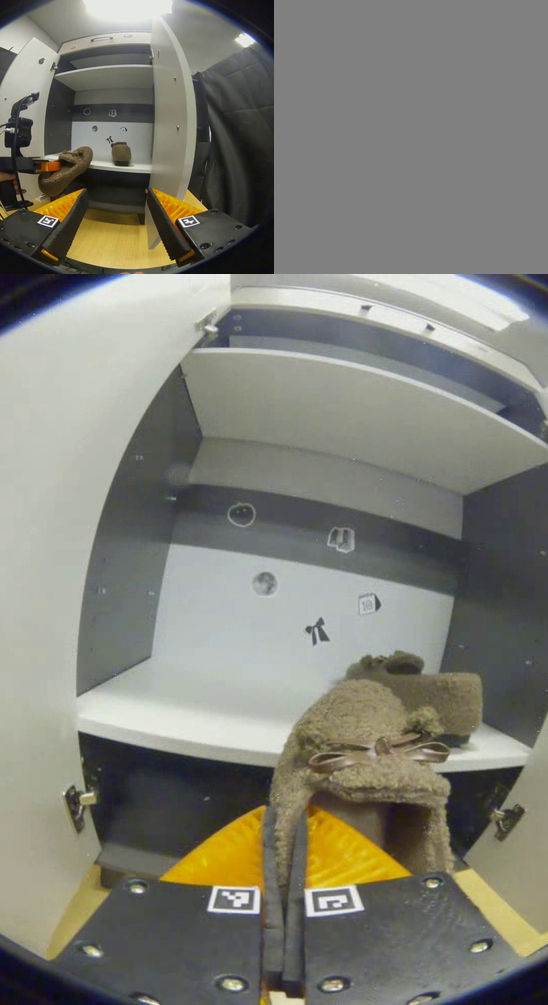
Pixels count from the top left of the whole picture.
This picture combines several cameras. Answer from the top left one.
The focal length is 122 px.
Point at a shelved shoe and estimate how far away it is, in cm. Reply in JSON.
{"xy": [120, 153], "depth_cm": 44.6}
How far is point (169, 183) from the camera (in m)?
0.19
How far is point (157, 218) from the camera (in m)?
0.09
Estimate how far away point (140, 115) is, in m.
0.67
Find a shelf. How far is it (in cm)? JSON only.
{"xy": [103, 164], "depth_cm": 44.2}
